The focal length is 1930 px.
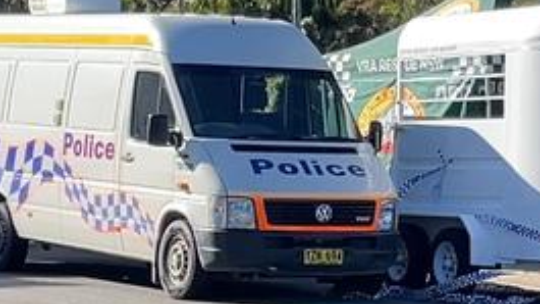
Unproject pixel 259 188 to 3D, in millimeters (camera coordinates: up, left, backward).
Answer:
(-336, 94, -17688)

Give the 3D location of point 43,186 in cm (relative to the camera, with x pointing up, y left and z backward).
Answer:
(-37, 241, -2052)

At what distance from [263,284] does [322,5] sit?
2530 cm

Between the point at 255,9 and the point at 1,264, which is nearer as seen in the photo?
the point at 1,264

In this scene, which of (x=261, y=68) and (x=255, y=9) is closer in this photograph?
(x=261, y=68)

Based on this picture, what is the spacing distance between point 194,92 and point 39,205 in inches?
119

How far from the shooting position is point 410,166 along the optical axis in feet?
66.6

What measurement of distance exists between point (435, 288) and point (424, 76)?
92.6 inches

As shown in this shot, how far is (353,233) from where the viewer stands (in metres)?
18.1

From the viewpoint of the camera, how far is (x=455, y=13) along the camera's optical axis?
68.5 ft

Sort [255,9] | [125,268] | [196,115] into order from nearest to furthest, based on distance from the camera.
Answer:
[196,115]
[125,268]
[255,9]

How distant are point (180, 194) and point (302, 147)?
1.24 metres

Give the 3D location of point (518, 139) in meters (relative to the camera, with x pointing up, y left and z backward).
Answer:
(0.12, -2.41, -18.79)

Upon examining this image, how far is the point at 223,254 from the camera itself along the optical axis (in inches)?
693

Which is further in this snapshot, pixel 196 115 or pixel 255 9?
pixel 255 9

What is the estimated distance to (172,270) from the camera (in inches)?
726

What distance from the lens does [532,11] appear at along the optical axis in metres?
18.9

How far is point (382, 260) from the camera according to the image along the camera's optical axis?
18.2 metres

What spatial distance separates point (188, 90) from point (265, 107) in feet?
2.57

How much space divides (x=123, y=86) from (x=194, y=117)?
127cm

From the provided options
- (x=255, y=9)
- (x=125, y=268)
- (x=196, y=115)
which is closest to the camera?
(x=196, y=115)

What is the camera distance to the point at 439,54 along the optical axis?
66.3 ft

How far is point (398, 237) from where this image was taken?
1918 cm
